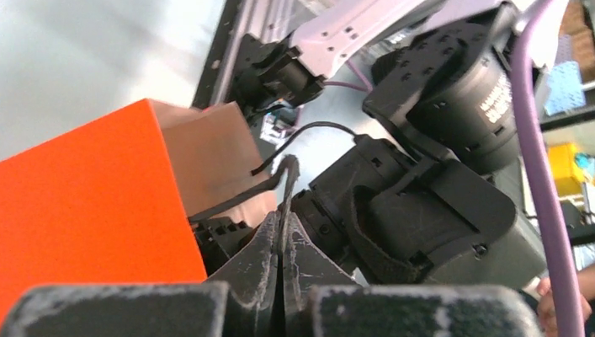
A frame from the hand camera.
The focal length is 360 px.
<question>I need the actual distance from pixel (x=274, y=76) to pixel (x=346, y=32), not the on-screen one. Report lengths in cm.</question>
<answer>10.2 cm</answer>
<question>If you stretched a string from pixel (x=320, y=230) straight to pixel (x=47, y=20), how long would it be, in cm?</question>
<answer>41.1 cm</answer>
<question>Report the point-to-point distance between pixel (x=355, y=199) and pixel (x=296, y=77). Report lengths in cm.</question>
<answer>29.5 cm</answer>
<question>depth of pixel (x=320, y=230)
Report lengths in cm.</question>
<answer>20.2 cm</answer>
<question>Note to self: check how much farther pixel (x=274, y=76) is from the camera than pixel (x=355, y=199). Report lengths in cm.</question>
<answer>26.7 cm</answer>
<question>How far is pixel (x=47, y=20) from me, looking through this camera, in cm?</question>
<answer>40.1 cm</answer>
